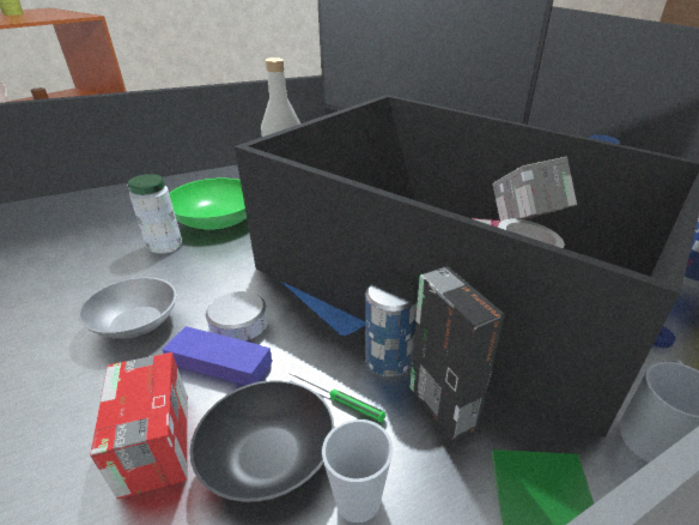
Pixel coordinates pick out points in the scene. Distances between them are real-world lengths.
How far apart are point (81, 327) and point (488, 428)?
0.59 m

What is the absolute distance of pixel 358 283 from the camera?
2.188ft

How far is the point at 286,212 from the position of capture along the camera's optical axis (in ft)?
2.29

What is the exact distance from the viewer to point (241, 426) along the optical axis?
0.54m

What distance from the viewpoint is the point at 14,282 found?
805mm

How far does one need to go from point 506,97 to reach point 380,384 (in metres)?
0.67

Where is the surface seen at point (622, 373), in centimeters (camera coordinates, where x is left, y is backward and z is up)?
(-29.5, -45.9, -12.0)

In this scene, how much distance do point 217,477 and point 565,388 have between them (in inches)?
15.88

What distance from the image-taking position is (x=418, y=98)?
3.471ft

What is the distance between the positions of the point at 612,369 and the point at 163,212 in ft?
2.41

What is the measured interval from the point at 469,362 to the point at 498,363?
0.471ft

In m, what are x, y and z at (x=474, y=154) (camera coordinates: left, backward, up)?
(-0.245, -0.878, 0.211)

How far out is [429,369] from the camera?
524 mm

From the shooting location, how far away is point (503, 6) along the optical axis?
86.4 cm

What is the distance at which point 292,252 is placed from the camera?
0.73 meters

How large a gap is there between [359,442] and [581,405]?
0.27 m

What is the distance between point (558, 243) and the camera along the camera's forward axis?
2.109ft

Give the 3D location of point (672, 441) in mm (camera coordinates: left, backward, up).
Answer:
(-350, -452, -194)
